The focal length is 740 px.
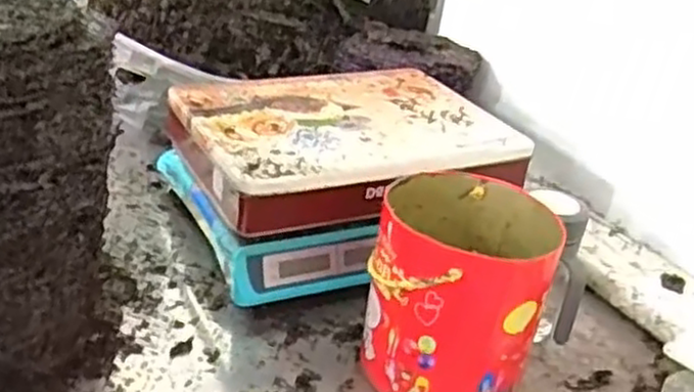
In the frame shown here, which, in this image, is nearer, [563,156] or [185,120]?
[185,120]

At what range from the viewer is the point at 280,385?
715mm

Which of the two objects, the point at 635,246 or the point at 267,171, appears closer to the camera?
the point at 267,171

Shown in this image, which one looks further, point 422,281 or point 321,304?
point 321,304

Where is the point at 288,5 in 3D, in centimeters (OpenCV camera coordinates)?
(-9.8, -31.7, 124.8)

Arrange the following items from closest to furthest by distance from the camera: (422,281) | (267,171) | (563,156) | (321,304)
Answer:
(422,281) < (267,171) < (321,304) < (563,156)

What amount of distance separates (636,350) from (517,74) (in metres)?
0.477

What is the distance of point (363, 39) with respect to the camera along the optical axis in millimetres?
1143

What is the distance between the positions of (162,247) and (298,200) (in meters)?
0.239

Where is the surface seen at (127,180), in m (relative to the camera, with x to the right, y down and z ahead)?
(-0.306, -0.021, 1.025)

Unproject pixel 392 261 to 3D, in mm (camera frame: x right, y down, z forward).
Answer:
(41, 59, 672)

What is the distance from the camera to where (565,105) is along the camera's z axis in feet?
3.562

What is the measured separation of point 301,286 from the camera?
80.9 centimetres

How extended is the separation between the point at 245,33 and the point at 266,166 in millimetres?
500

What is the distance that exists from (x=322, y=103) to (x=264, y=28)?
334 millimetres

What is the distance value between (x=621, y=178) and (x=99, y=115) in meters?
0.689

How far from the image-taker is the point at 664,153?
977 mm

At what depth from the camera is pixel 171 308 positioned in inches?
31.35

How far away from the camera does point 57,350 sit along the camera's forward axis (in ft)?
2.202

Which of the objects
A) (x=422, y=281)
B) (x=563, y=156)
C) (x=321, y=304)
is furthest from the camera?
(x=563, y=156)

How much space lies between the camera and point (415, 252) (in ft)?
2.126

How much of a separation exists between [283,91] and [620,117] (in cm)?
45.8

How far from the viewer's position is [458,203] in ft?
2.514
